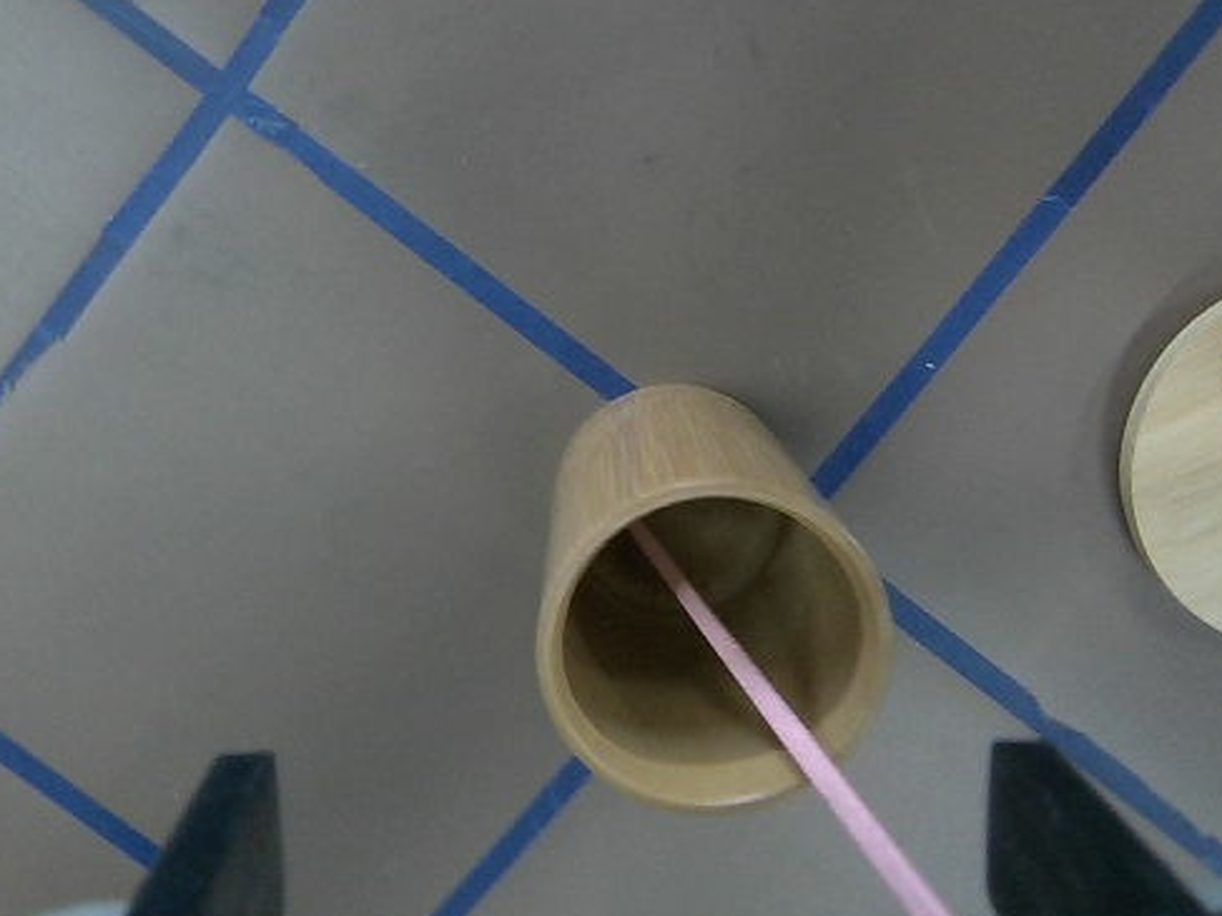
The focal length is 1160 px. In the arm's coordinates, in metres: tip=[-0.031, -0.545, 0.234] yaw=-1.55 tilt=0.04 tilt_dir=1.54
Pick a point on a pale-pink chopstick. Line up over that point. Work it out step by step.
Pale-pink chopstick: at (801, 749)
Going straight down, the gripper lands at: (602, 461)
Offset right in the image: about 0.043 m
Offset up in the image: about -0.043 m
Image right, in the arm's axes = (cos(yaw), sin(yaw)) = (cos(-1.55), sin(-1.55)) = (0.021, -1.000)
Image up, in the arm's axes = (-sin(yaw), cos(yaw)) = (1.000, 0.021)
Move = offset right * image right + offset up * image up = 0.043 * (0.021, -1.000) + (-0.043) * (1.000, 0.021) = (-0.042, -0.044) m
Target = tip + move = (-0.031, -0.545) + (-0.042, -0.044) = (-0.073, -0.589) m
Distance to move = sqrt((-0.042)^2 + (-0.044)^2) = 0.061 m
Lined up already (within 0.02 m)? 0.061 >= 0.02, so no
